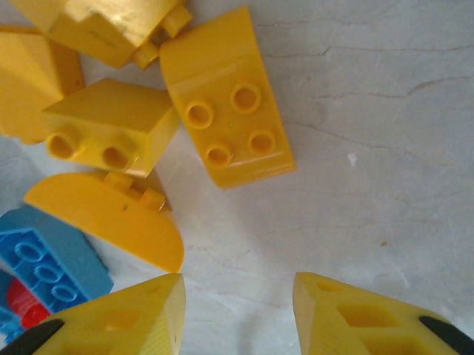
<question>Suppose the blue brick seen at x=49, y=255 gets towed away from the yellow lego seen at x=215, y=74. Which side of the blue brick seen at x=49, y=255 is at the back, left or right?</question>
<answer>right</answer>
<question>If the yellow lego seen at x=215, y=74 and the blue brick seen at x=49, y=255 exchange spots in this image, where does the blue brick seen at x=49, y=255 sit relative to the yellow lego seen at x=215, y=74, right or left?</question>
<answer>right</answer>
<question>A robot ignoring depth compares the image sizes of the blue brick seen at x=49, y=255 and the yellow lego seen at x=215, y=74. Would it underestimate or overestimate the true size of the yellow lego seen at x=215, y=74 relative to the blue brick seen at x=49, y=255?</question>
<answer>overestimate</answer>
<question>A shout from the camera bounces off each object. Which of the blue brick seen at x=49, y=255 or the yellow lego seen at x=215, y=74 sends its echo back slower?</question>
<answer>the blue brick</answer>
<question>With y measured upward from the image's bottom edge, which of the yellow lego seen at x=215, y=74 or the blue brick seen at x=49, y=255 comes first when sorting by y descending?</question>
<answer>the yellow lego</answer>
